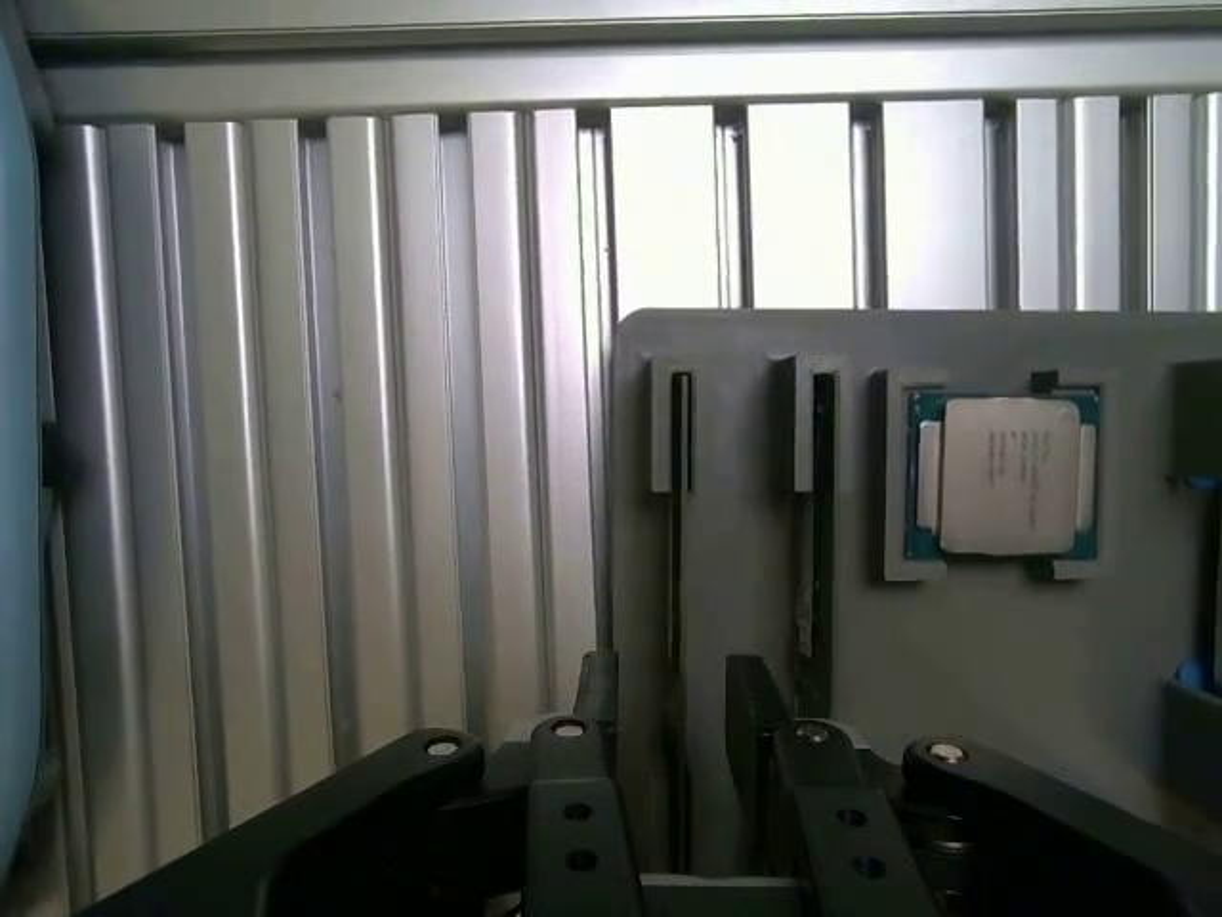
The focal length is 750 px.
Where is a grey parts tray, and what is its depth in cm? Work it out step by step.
Location: (1045, 667)
Opposite edges: (614, 591), (1198, 596)
Apparent size = √((1198 − 614)² + (596 − 591)²) = 584 px
Real size ≈ 17.1 cm
Distance from the camera = focal length × real size ÷ apparent size = 750 × 17.1 ÷ 584 = 22.0 cm
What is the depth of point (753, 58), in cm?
21.9
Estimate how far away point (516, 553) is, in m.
0.22
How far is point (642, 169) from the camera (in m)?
0.22
